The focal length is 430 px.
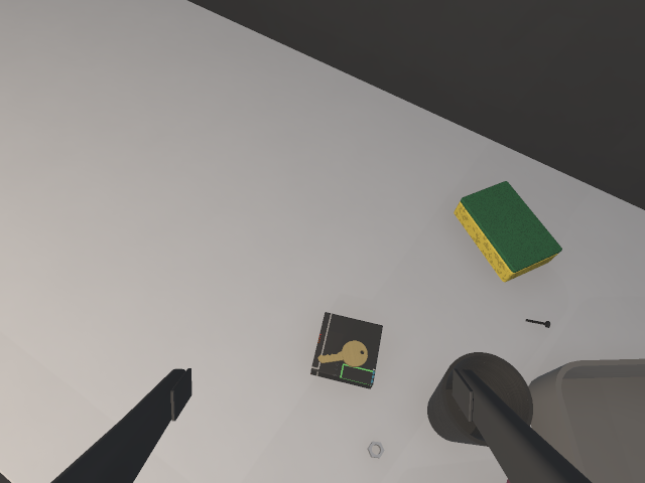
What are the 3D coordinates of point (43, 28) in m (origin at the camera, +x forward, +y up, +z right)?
(0.671, 0.331, -0.433)

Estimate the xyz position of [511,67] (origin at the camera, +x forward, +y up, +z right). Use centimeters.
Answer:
(66.4, 26.7, 29.1)

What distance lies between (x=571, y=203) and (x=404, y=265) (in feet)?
0.793

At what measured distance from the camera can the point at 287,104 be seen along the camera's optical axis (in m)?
0.614

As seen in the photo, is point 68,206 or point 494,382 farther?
point 68,206

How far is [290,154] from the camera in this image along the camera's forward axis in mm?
569

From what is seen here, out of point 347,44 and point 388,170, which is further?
point 347,44

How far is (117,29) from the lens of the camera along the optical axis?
67.8 centimetres

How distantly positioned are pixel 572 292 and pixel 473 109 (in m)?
0.395

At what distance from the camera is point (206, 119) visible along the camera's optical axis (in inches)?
23.34

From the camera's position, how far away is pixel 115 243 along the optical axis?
492 mm

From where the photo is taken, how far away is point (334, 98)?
0.625 m

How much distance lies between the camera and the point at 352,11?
2.440 feet

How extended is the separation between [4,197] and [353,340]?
1.461ft

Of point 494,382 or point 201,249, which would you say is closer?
point 494,382

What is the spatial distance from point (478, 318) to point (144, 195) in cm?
41.4

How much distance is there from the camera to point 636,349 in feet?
1.501

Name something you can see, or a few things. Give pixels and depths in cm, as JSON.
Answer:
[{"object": "cup", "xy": [495, 378], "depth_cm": 37.5}, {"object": "sponge", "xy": [506, 230], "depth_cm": 48.6}, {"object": "bolt", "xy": [538, 322], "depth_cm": 46.3}, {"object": "key", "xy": [348, 354], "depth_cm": 41.7}, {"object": "nut", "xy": [380, 447], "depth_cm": 39.4}]
